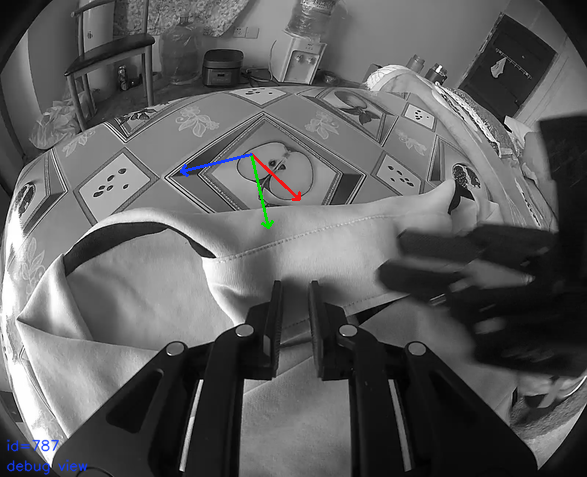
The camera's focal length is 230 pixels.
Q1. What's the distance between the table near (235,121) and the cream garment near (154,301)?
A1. 18.6 cm

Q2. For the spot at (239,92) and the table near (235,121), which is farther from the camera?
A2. The spot at (239,92)

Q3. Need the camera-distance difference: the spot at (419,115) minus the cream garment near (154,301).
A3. 22.4 cm

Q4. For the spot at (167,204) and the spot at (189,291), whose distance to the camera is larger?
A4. The spot at (167,204)

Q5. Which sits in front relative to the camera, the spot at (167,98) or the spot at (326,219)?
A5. The spot at (326,219)

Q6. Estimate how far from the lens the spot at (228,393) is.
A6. 4.8 cm

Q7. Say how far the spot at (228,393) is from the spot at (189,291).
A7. 7.9 cm

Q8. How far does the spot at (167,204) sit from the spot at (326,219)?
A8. 11.4 cm

